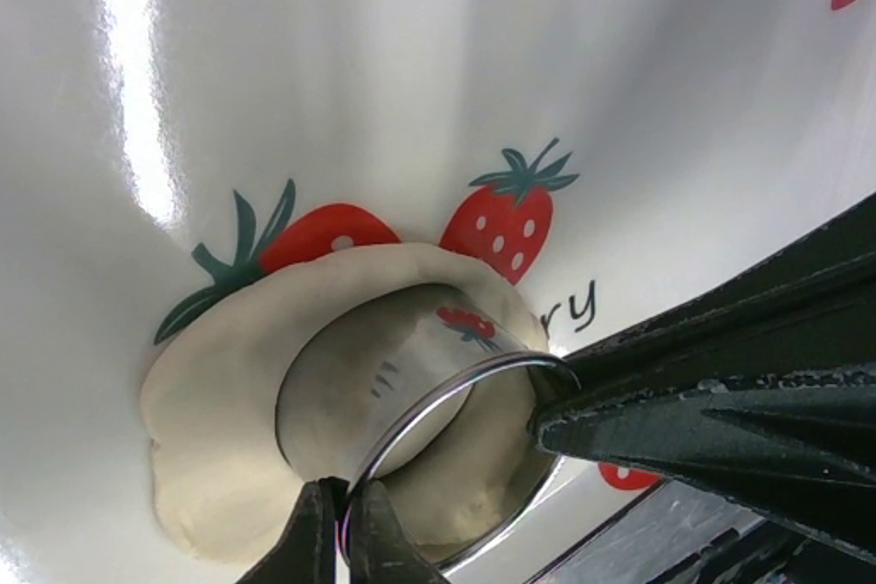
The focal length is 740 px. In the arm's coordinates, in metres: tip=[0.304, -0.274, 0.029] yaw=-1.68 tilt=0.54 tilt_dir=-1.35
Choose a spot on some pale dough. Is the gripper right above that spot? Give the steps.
Pale dough: at (224, 482)
Going straight down, the gripper lands at: (318, 456)
Error right in the picture ≈ -0.018 m
Error up in the picture ≈ -0.008 m
Picture right, in the arm's axes = (cos(yaw), sin(yaw)) = (cos(-1.68), sin(-1.68)) = (-0.109, -0.994)
Picture up, in the arm's axes = (-sin(yaw), cos(yaw)) = (0.994, -0.109)
Move = error right × picture right + error up × picture up = -0.018 × (-0.109, -0.994) + (-0.008) × (0.994, -0.109) = (-0.006, 0.019) m
Target = tip + move = (0.304, -0.274) + (-0.006, 0.019) = (0.298, -0.255) m
Length of the move = √((-0.006)² + 0.019²) = 0.01992 m
Lined up (within 0.02 m)? 0.01992 < 0.02, so yes
